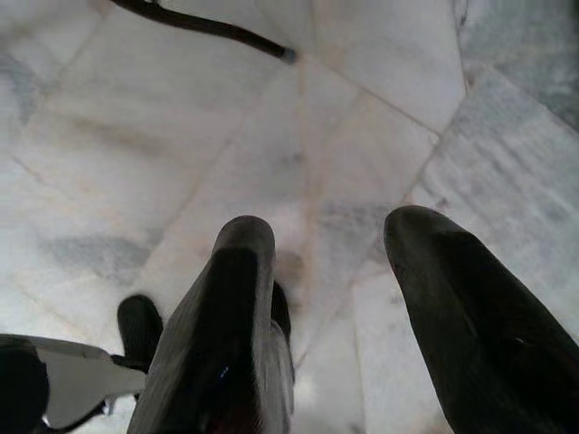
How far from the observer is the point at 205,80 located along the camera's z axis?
659mm

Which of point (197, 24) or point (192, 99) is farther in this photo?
point (192, 99)

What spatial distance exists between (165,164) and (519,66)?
668mm

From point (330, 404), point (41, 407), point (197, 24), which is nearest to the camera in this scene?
point (41, 407)

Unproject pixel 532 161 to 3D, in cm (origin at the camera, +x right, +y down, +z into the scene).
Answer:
(43.7, -9.4, 65.8)

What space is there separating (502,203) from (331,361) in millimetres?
414

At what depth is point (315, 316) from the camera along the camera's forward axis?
639 millimetres

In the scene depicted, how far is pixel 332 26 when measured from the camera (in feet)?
2.191

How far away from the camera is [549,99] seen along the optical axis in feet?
2.171

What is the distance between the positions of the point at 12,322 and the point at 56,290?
95 millimetres

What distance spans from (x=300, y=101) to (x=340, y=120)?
0.260ft

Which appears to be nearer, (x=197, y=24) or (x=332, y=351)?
(x=197, y=24)

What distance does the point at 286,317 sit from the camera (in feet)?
2.082

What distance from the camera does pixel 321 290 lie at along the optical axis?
25.21 inches

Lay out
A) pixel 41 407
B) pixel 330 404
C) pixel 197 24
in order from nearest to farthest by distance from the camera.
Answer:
1. pixel 41 407
2. pixel 197 24
3. pixel 330 404

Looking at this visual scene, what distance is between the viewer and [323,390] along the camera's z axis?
2.085 ft

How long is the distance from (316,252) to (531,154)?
42.9 centimetres

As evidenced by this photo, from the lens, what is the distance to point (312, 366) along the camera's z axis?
2.091 ft

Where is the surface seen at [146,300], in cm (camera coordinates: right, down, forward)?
(-25.0, 15.1, 63.3)

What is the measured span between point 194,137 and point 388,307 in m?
0.455

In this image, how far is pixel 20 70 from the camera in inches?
26.37

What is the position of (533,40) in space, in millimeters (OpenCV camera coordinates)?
(445, -318, 668)

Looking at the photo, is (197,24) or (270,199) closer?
(197,24)
